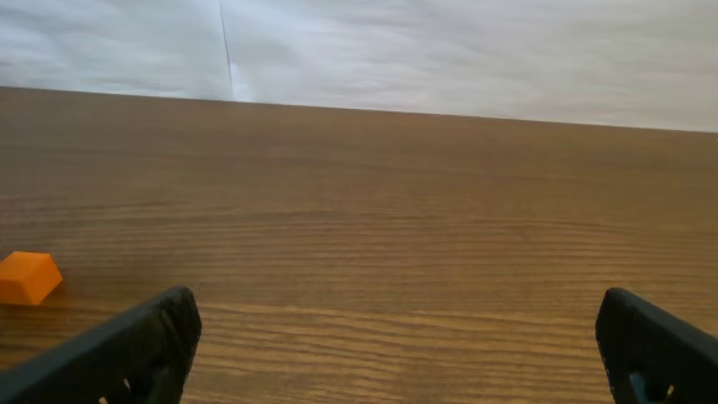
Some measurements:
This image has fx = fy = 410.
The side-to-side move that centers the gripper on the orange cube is 264 mm left.
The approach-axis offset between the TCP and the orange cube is 146 mm.
